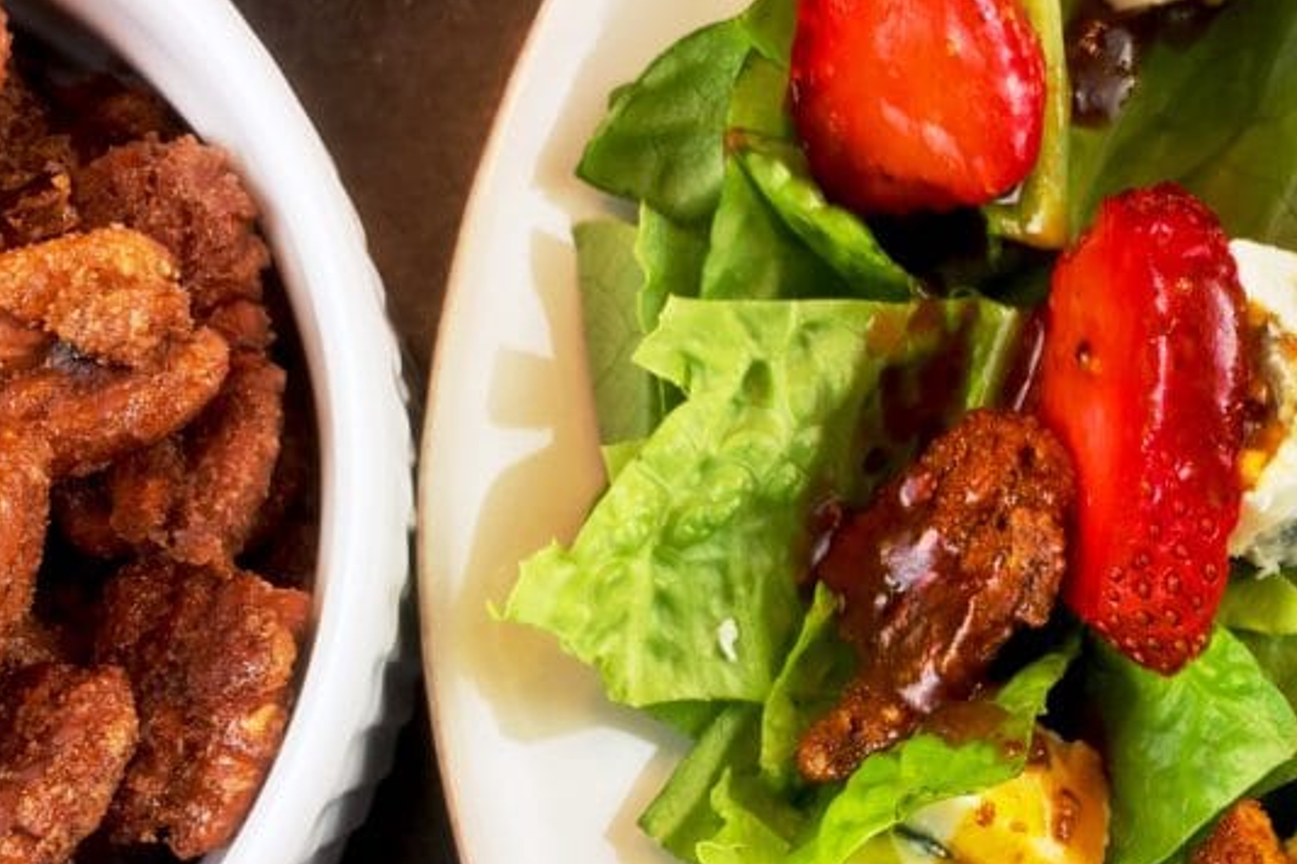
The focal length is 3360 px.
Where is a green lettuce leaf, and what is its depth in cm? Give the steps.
Location: (736, 487)
Opposite edges: (592, 663), (959, 298)
Size in pixels = sqrt((959 - 592)**2 + (663 - 298)**2) = 518 px
Actual size ~ 4.1 cm
Depth = focal length * actual size / size in pixels = 3360 * 4.1 / 518 = 26.6 cm
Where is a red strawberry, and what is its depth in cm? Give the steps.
Location: (1149, 417)
Opposite edges: (1144, 191), (1159, 670)
Size in pixels = sqrt((1159 - 1144)**2 + (670 - 191)**2) = 479 px
Actual size ~ 3.7 cm
Depth = focal length * actual size / size in pixels = 3360 * 3.7 / 479 = 26.0 cm
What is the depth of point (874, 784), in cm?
26.5
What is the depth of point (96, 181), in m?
0.263
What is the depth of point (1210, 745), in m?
0.269
